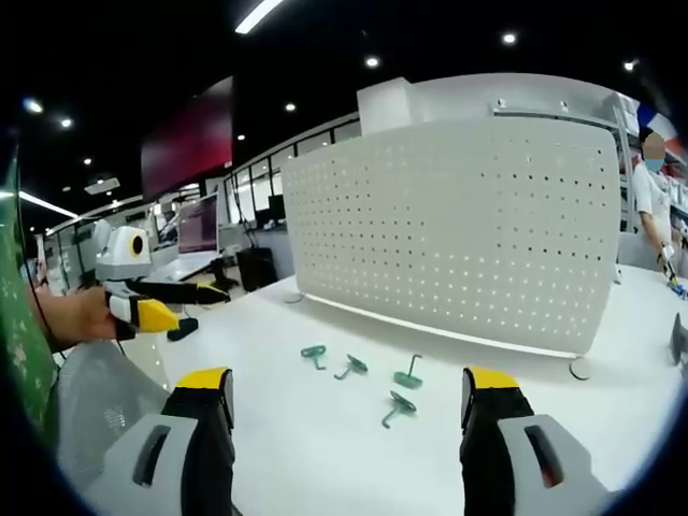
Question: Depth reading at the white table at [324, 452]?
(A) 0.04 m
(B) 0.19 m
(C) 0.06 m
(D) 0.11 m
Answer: B

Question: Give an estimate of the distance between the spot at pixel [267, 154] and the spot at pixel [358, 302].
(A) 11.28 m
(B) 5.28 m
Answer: B

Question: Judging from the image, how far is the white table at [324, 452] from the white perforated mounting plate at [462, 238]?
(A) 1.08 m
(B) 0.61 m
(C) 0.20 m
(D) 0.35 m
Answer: D

